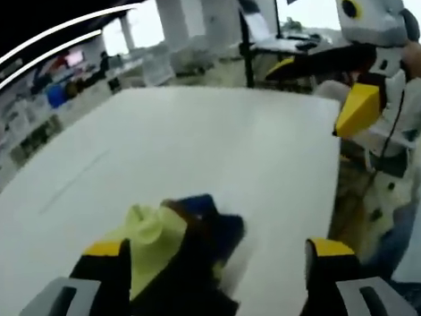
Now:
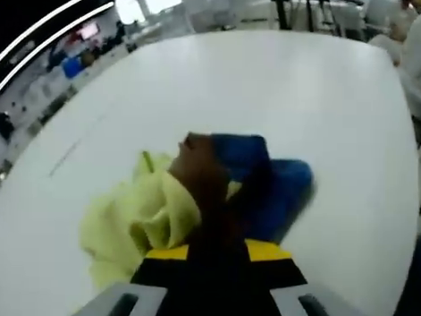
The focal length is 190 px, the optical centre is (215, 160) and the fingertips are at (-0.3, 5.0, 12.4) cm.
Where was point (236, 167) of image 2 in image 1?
[193, 220]
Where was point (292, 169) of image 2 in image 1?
[231, 222]
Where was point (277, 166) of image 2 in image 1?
[221, 219]
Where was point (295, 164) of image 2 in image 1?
[233, 219]
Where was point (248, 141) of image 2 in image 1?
[202, 200]
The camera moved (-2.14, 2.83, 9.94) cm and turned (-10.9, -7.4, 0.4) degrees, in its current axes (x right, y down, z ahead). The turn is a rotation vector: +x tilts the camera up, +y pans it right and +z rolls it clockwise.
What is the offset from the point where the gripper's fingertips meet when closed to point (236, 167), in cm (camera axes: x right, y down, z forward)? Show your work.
Same point in image 1: (193, 220)
Lens distortion: too large to triangulate
Estimated depth ≈ 15.8 cm
Right of the camera = (x - centre x) * depth / focal length = (236 - 215) * 15.8 / 190 = 1.7 cm
Down from the camera = (y - centre y) * depth / focal length = (167 - 160) * 15.8 / 190 = 0.6 cm
From the fingertips = (right, down, depth) - fingertips = (1.7, 0.6, 15.8) - (-0.3, 5.0, 12.4) = (2.0, -4.4, 3.4) cm
If I closed now, would that point be between the fingertips? no
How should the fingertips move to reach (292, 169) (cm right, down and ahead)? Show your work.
Same point in image 1: (231, 222)
Lens distortion: too large to triangulate
Estimated depth ≈ 15.9 cm
Right of the camera ≈ 6.8 cm
Down from the camera ≈ 0.8 cm
From the fingertips = (right, down, depth) - fingertips = (6.8, 0.8, 15.9) - (-0.3, 5.0, 12.4) = (7.1, -4.2, 3.5) cm
If I closed now, would that point be between the fingertips? no
